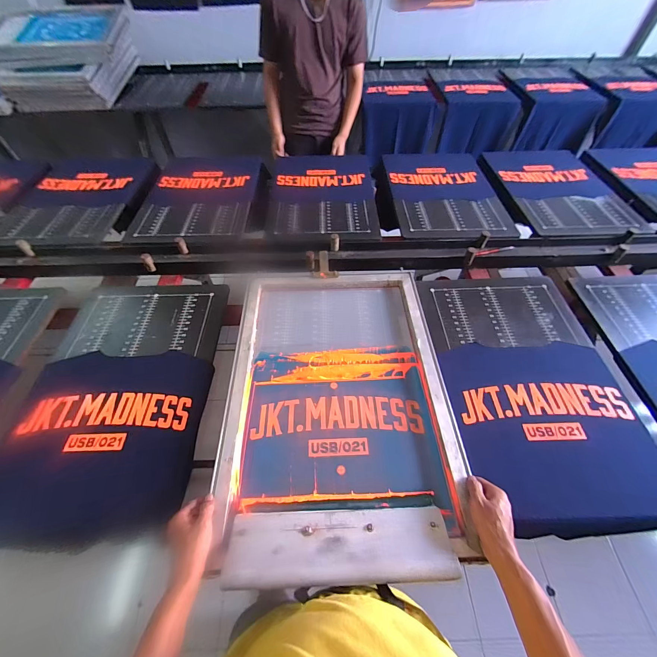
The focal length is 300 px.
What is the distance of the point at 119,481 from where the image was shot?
58.3 cm

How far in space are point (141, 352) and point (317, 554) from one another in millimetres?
603

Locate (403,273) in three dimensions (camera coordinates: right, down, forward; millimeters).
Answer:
(213, -155, 847)

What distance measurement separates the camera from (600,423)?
0.619m

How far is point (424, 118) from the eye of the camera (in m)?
1.589

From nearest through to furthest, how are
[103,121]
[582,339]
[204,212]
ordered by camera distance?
[582,339]
[204,212]
[103,121]

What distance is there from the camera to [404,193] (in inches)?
43.88

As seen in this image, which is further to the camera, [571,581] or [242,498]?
[571,581]

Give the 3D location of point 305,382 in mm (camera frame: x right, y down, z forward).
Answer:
(-51, 122, 673)

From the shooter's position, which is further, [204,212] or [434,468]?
[204,212]

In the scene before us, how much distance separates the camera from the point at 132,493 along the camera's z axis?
0.576 m

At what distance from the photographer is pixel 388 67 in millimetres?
1831

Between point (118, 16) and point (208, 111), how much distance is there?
1.712 ft

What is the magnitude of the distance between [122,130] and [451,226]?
84.88 inches

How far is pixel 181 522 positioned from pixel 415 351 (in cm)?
56.0

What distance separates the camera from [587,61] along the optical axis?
1.796 metres

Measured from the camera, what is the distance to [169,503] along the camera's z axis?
1.888 ft

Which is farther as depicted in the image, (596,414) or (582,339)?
(582,339)

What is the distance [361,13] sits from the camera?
1199 mm

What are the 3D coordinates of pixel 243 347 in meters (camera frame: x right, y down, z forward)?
(-0.200, 0.045, 0.701)

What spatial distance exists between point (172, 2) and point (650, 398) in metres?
2.722

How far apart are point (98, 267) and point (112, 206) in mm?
257

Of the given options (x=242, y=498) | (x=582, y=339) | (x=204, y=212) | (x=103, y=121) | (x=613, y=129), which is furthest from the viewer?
(x=103, y=121)
